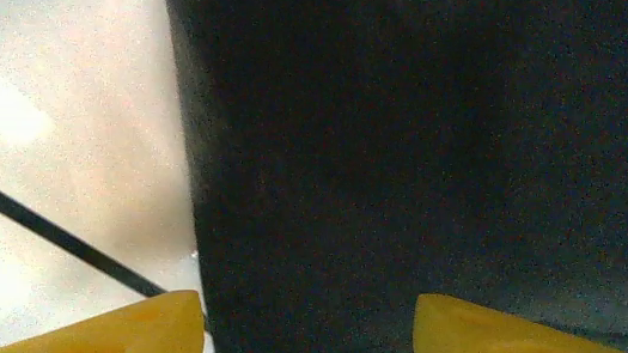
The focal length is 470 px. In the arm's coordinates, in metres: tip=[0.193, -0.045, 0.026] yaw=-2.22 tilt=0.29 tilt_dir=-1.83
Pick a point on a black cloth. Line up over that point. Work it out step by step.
Black cloth: pixel (424, 92)
Going straight down, the gripper lands at: (286, 262)
Error right in the picture ≈ 0.032 m
Error up in the picture ≈ 0.038 m
Picture right, in the arm's axes = (cos(yaw), sin(yaw)) = (cos(-2.22), sin(-2.22)) = (-0.605, -0.797)
Picture up, in the arm's axes = (-sin(yaw), cos(yaw)) = (0.797, -0.605)
Move = error right × picture right + error up × picture up = 0.032 × (-0.605, -0.797) + 0.038 × (0.797, -0.605) = (0.011, -0.048) m
Target = tip + move = (0.193, -0.045) + (0.011, -0.048) = (0.204, -0.093) m
Length of the move = √(0.011² + (-0.048)²) = 0.049 m
Lined up before the move (within 0.02 m)? 0.049 ≥ 0.02, so no
